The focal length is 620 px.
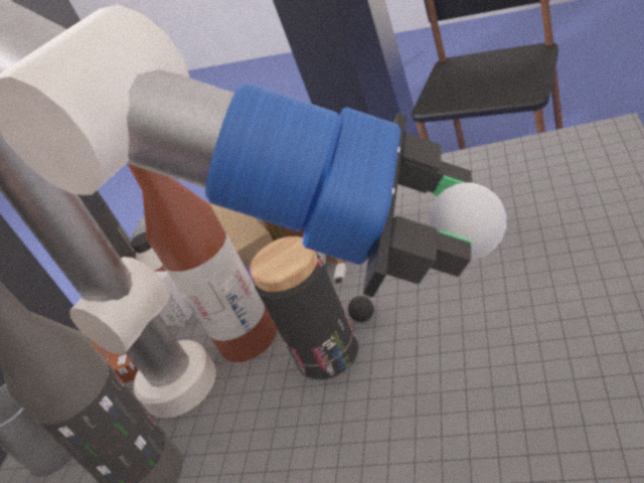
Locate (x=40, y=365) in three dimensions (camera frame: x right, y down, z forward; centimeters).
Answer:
(-23.1, 10.2, 51.3)

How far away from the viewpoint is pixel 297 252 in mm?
610

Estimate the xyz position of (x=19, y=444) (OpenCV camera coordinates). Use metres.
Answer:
(-0.323, 0.217, 0.668)

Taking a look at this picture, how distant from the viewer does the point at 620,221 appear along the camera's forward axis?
0.71 meters

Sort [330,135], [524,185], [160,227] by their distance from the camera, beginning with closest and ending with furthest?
[330,135]
[160,227]
[524,185]

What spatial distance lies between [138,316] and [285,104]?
1.275 ft

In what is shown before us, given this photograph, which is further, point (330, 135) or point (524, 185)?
point (524, 185)

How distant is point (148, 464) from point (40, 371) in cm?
15.4

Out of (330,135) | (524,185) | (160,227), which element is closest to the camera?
(330,135)

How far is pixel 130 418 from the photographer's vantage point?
0.58m

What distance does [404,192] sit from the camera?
35.32 inches

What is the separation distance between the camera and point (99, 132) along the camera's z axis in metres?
0.29

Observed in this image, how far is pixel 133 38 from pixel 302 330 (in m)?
0.37

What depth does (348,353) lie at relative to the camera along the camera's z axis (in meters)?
0.67

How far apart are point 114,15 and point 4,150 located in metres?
0.25

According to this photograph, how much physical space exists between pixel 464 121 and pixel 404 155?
2608 millimetres

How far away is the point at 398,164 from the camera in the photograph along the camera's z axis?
0.35 m

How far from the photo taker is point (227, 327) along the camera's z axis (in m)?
0.70

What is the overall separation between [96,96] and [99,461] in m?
0.40

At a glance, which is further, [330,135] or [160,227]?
[160,227]

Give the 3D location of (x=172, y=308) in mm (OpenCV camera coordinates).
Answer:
(-193, 87, 808)

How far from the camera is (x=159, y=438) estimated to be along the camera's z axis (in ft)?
2.04
